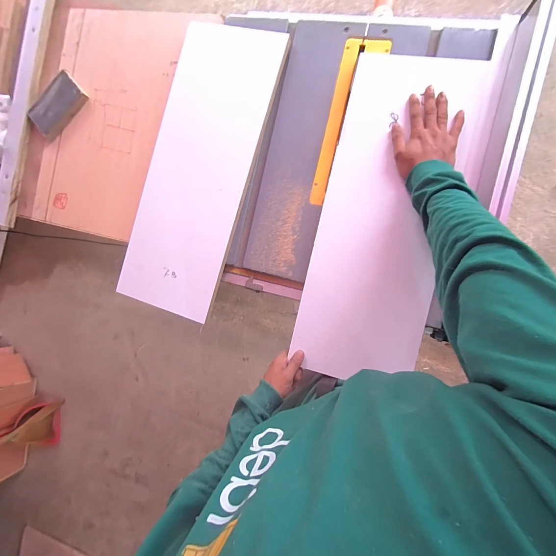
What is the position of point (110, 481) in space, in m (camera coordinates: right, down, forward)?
(-0.929, 1.124, 1.543)

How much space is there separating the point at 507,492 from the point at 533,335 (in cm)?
11.7

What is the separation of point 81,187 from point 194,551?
0.81m

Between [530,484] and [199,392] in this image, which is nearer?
[530,484]

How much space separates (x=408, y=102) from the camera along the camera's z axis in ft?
1.78

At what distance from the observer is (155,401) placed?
1492 mm

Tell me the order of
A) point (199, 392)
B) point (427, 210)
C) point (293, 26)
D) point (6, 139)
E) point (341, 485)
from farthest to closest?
point (199, 392) → point (6, 139) → point (293, 26) → point (427, 210) → point (341, 485)

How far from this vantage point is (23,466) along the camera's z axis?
1589 millimetres

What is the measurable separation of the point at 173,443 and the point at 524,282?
1677 mm

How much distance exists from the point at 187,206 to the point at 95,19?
0.57m

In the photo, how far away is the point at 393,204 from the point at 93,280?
1.83m

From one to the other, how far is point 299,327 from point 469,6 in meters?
1.87

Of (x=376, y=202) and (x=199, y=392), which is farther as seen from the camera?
(x=199, y=392)

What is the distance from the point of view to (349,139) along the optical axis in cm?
57.4

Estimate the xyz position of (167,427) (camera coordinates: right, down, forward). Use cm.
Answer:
(-57.9, 78.2, 146.2)

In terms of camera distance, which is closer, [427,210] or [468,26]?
[427,210]

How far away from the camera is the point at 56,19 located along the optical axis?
0.75 meters

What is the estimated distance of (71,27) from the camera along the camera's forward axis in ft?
2.42

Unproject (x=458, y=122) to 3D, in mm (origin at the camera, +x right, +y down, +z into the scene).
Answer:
(339, -291, 523)

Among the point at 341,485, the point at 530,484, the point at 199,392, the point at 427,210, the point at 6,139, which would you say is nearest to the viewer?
the point at 530,484

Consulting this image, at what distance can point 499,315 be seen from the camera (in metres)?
0.25

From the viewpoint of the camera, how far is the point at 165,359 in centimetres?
153.3

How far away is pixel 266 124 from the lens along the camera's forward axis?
616 millimetres
